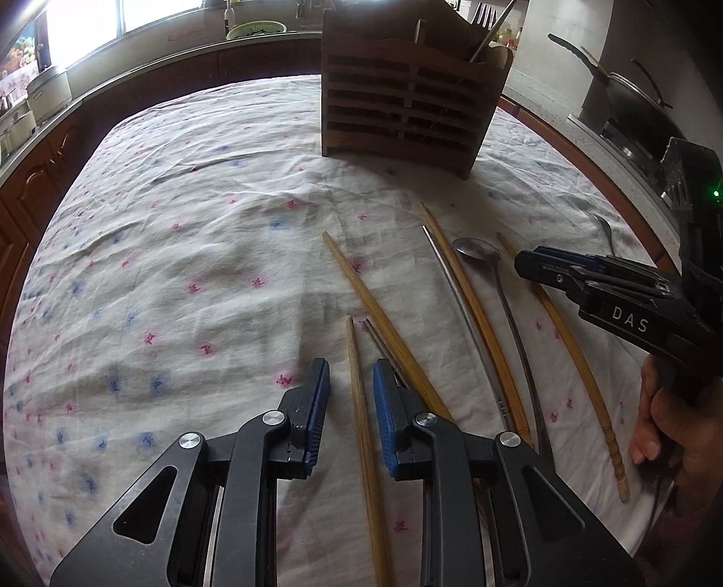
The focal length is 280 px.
**Is pixel (350, 278) at a shallower depth than pixel (409, 152)?**
Yes.

**Report the point-to-point distance between pixel (409, 152) and pixel (161, 175).**
0.233 metres.

**For this photo, is pixel (161, 175) or pixel (325, 514) closer to the camera?**
Pixel (325, 514).

**Pixel (350, 278) from pixel (325, 514), distance?**
0.120 metres.

**what depth is pixel (178, 309) at**
0.135 metres.

**Tell me the distance from the viewpoint to pixel (523, 215).**
0.214 metres.

**Let me know the depth of pixel (497, 169).**
0.255 metres.

